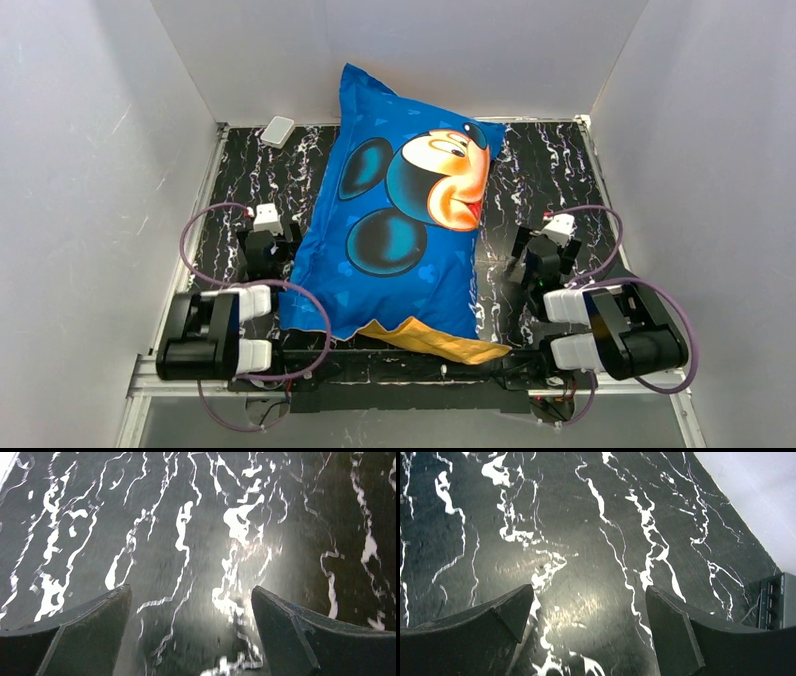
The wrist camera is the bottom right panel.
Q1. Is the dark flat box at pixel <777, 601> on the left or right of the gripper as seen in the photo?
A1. Right

